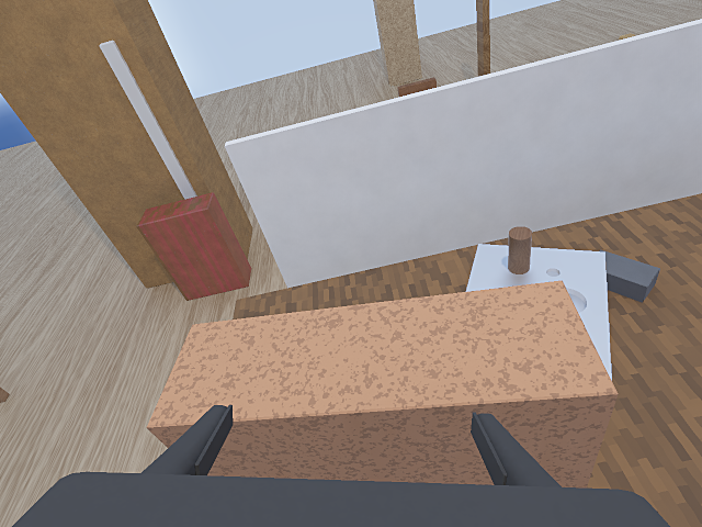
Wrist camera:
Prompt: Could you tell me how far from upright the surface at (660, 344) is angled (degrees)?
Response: 90

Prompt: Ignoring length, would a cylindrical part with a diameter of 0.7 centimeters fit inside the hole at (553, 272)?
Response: yep

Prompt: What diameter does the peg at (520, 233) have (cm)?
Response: 2.3

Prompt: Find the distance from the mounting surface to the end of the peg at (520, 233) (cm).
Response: 5.0

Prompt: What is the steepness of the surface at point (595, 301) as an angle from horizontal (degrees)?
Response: 0

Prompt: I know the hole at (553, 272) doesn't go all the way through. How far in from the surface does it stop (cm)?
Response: 0.5

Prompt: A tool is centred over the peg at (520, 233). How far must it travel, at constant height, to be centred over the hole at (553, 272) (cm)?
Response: 3.6

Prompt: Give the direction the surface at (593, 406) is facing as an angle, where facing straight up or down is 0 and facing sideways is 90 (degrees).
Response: 90

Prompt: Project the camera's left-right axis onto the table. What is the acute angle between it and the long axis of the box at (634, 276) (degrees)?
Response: 47

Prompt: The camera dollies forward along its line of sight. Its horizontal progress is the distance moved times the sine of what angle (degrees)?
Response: 51

